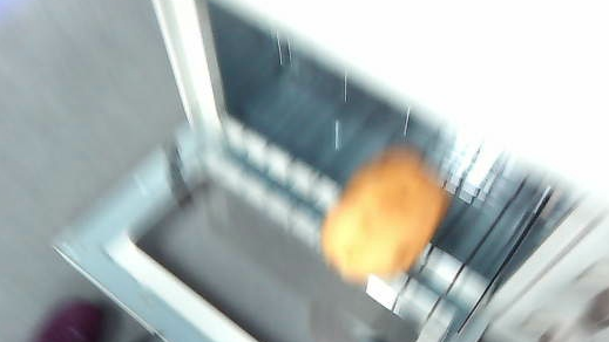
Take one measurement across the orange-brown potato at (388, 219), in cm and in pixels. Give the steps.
Physical size ~ 6.2 cm
Edge pixels: (344, 190), (425, 244)
Size in pixels = sqrt((425 - 344)**2 + (244 - 190)**2) = 97 px
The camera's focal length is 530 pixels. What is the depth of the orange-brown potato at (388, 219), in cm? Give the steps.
Depth = focal length * physical size / size in pixels = 530 * 6.2 / 97 = 33.9 cm
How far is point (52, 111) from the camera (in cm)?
54.4
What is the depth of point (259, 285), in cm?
45.1
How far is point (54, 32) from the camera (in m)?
0.594
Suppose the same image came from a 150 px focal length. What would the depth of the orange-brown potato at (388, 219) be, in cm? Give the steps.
Depth = focal length * physical size / size in pixels = 150 * 6.2 / 97 = 9.6 cm
